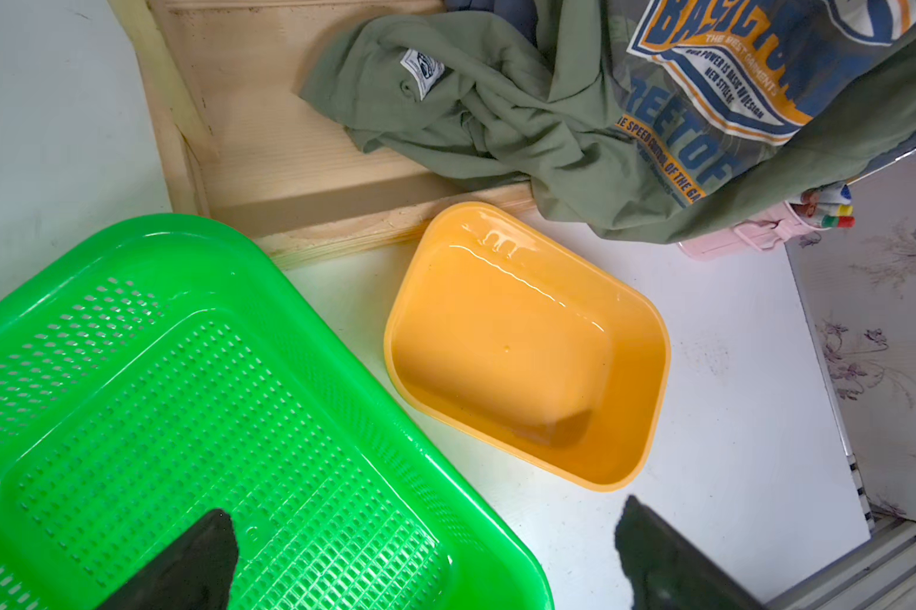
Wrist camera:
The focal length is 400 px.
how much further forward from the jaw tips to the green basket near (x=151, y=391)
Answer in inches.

about 6.8 in

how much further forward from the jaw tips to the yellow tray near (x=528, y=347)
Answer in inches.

about 10.3 in

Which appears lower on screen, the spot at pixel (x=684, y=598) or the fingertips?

the spot at pixel (x=684, y=598)

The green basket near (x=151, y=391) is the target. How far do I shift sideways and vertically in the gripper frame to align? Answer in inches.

8.1 in left, 3.9 in down

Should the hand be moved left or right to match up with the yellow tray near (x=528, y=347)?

right

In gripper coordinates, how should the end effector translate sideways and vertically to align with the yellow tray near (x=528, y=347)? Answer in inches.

3.8 in right, 4.7 in down

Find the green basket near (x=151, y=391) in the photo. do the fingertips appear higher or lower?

lower

